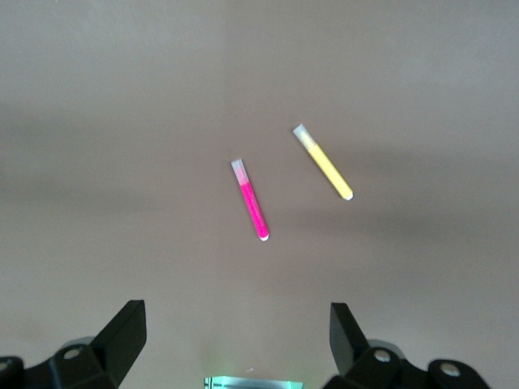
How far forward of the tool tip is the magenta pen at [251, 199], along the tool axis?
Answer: The magenta pen at [251, 199] is 0.311 meters ahead.
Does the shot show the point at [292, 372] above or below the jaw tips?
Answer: In the shot, the point at [292, 372] is below the jaw tips.
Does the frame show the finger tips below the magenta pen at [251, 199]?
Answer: Yes.
